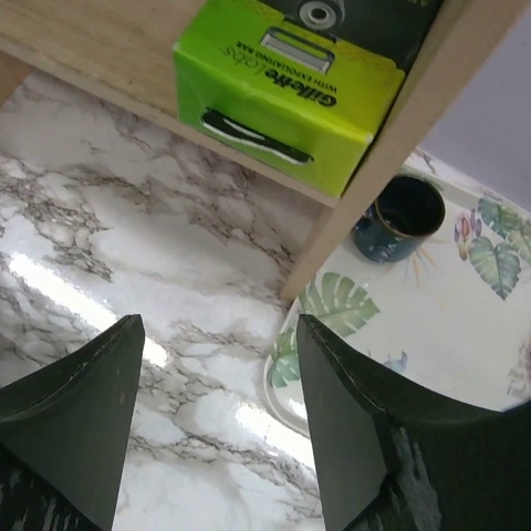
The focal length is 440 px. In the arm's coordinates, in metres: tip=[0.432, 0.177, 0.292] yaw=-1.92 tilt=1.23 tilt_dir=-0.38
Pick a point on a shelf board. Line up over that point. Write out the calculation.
Shelf board: pixel (108, 47)
Going straight down, the gripper lands at: (207, 392)
Offset right in the picture: about -0.064 m
Offset up in the picture: about 0.178 m
Picture right, in the arm's axes = (cos(yaw), sin(yaw)) = (cos(-1.92), sin(-1.92)) = (-0.342, -0.940)
Picture up, in the arm's axes = (-sin(yaw), cos(yaw)) = (0.940, -0.342)
Move = offset right * picture right + offset up * picture up = -0.064 * (-0.342, -0.940) + 0.178 * (0.940, -0.342) = (0.189, -0.001) m
New position = tip + move = (0.432, 0.177) + (0.189, -0.001) = (0.621, 0.176) m
Distance to move = sqrt(0.189^2 + (-0.001)^2) = 0.189 m
Lined up before the move (within 0.02 m)? 0.189 >= 0.02, so no
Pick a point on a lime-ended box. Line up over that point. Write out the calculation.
Lime-ended box: pixel (273, 83)
Going straight down, the gripper lands at: (207, 392)
Offset right in the picture: about 0.024 m
Offset up in the picture: about 0.109 m
Picture right, in the arm's axes = (cos(yaw), sin(yaw)) = (cos(-1.92), sin(-1.92)) = (-0.342, -0.940)
Picture up, in the arm's axes = (-sin(yaw), cos(yaw)) = (0.940, -0.342)
Move = offset right * picture right + offset up * picture up = 0.024 * (-0.342, -0.940) + 0.109 * (0.940, -0.342) = (0.094, -0.060) m
New position = tip + move = (0.432, 0.177) + (0.094, -0.060) = (0.526, 0.117) m
Distance to move = sqrt(0.094^2 + (-0.060)^2) = 0.112 m
Lined up before the move (within 0.02 m)? 0.112 >= 0.02, so no
